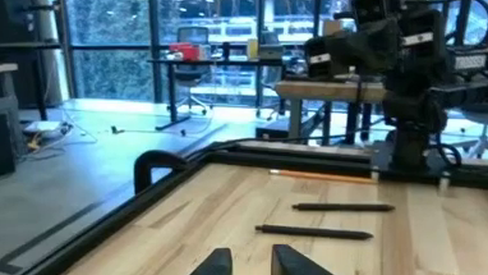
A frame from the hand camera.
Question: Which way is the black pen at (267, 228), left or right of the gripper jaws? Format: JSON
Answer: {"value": "right"}

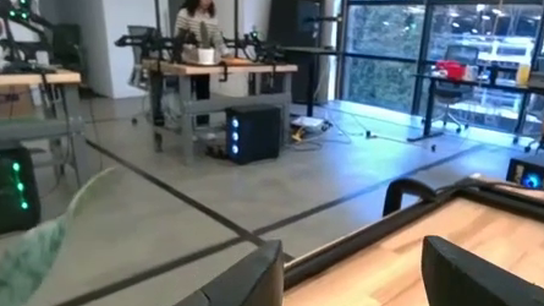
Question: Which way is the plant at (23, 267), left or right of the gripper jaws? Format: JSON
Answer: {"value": "left"}

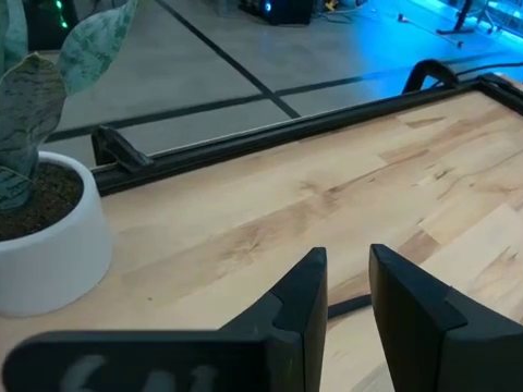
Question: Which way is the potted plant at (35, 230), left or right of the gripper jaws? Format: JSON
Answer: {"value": "left"}

